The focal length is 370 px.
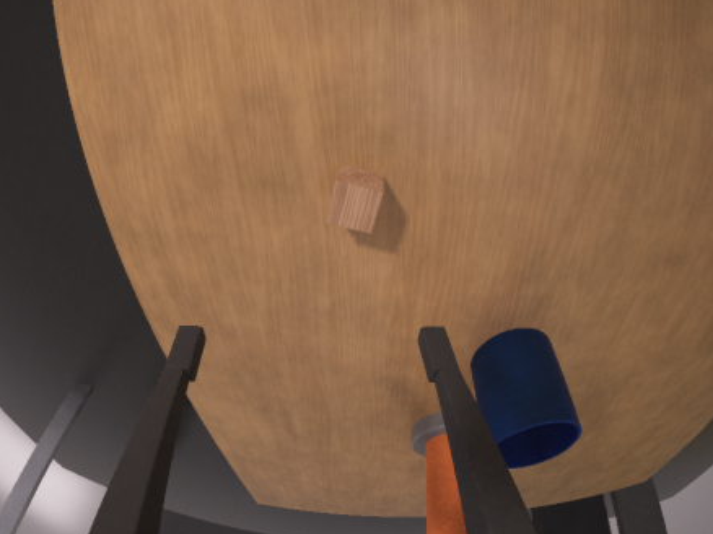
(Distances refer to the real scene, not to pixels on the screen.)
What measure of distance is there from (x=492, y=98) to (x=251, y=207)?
0.18m

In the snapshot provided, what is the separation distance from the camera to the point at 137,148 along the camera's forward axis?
22.4cm

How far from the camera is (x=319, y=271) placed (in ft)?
0.91

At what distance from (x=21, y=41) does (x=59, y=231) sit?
75.8 cm

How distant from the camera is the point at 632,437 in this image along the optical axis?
440mm

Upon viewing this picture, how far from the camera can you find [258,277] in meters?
0.29

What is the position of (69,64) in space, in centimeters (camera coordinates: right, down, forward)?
(-21.1, -15.1, 18.1)

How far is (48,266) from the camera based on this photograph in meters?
1.21

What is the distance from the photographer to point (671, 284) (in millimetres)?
265

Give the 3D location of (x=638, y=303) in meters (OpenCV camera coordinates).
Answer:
(0.274, 0.037, 0.280)

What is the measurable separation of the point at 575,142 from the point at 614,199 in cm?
6.1

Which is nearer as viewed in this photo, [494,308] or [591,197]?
[591,197]

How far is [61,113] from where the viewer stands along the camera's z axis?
82.4 cm

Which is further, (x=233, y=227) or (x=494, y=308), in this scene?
(x=494, y=308)

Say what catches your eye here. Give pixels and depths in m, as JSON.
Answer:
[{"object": "mug", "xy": [524, 398], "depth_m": 0.246}, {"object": "block", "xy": [355, 199], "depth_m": 0.211}]

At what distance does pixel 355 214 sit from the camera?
8.51 inches

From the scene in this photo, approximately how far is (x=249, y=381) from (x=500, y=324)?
0.26 metres
